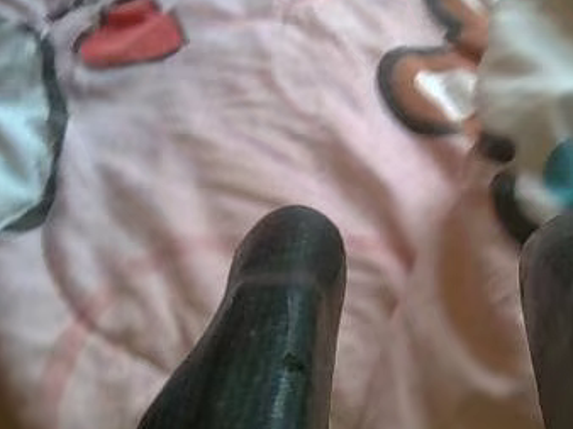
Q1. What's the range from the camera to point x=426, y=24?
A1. 423 millimetres.

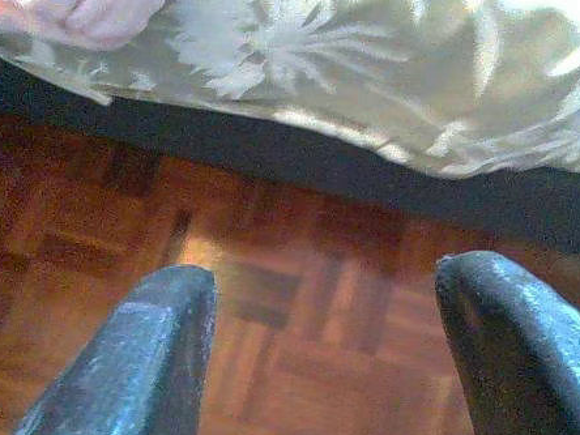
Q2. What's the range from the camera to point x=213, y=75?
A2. 502 millimetres.

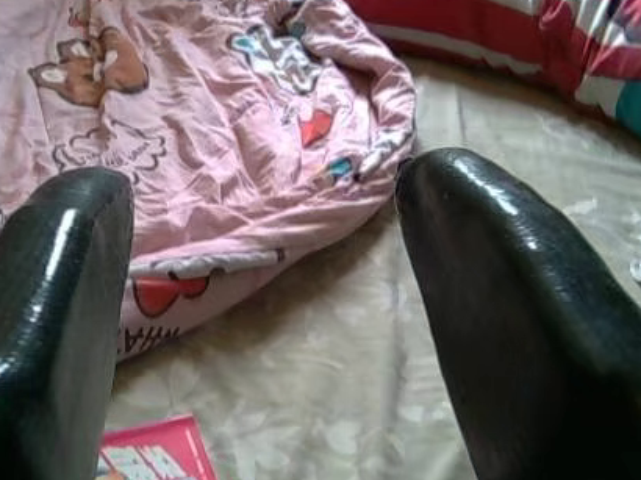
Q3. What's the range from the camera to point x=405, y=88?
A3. 895 millimetres.

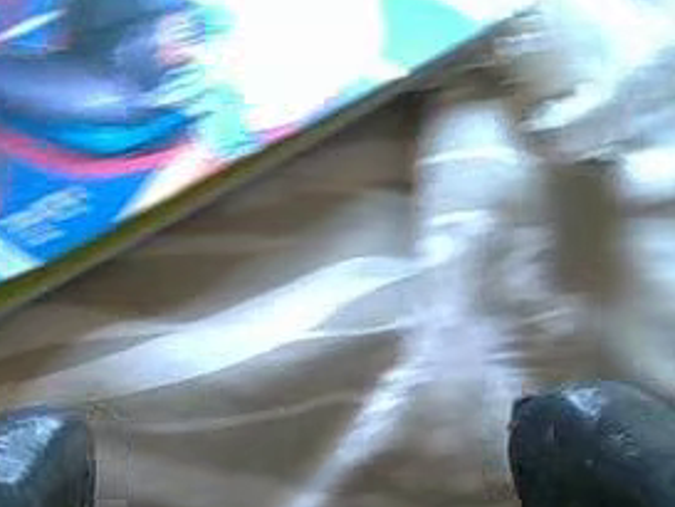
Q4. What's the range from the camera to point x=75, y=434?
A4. 90 millimetres.

